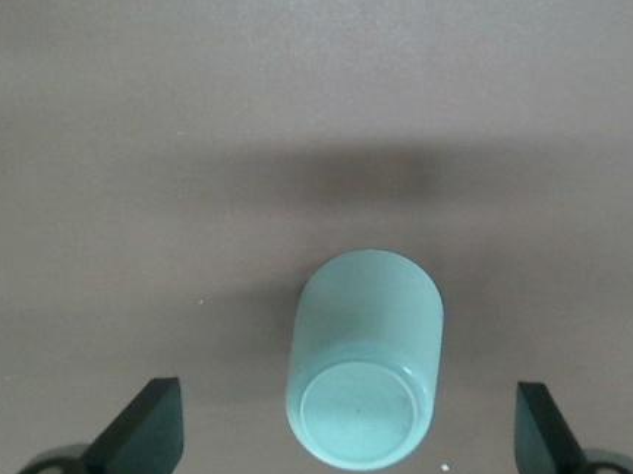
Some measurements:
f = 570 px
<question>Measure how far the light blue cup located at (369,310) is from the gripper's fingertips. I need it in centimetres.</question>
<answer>6.8 centimetres</answer>
